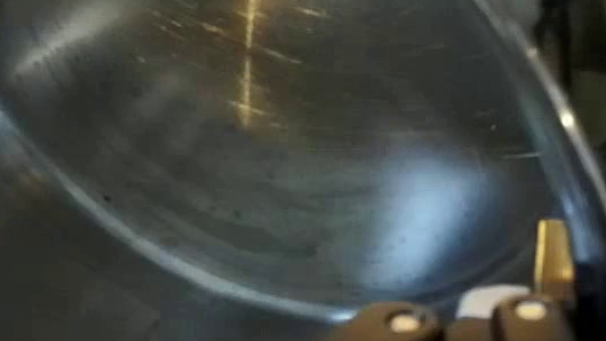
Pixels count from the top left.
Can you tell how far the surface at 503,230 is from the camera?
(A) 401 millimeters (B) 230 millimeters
(B) 230 millimeters
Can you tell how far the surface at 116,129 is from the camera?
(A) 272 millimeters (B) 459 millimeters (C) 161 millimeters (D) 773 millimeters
(A) 272 millimeters
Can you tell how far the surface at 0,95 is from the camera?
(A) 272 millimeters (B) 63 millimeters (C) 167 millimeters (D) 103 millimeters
(A) 272 millimeters
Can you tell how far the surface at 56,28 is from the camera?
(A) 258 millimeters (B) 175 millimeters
(A) 258 millimeters
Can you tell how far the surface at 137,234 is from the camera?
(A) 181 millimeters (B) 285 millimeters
(B) 285 millimeters
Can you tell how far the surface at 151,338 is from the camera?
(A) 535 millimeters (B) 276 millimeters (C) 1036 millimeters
(B) 276 millimeters
